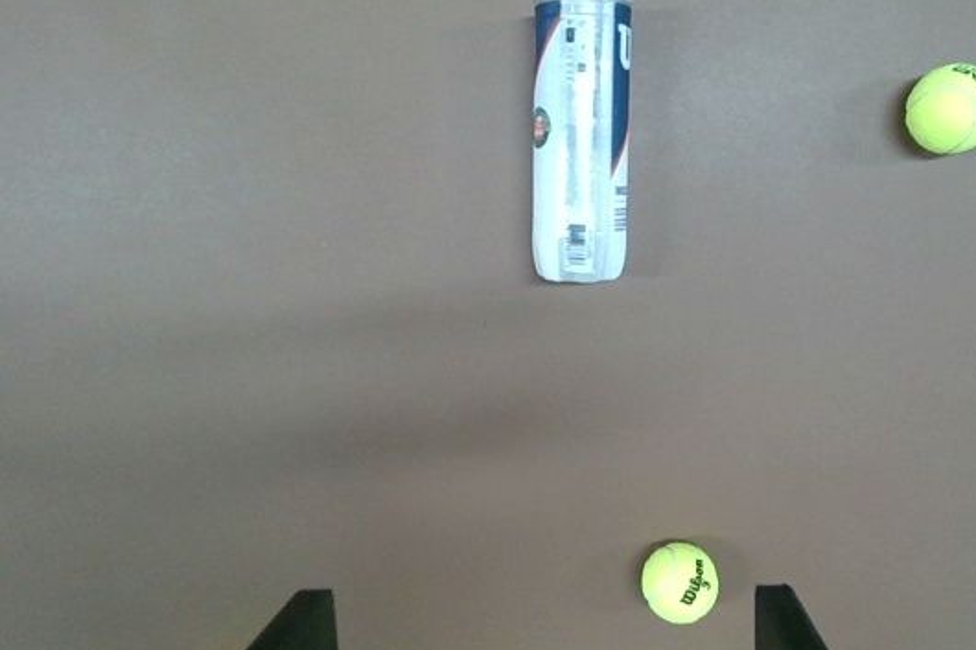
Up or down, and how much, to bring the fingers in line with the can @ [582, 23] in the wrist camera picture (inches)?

9.6in up

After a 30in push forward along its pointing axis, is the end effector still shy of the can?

no

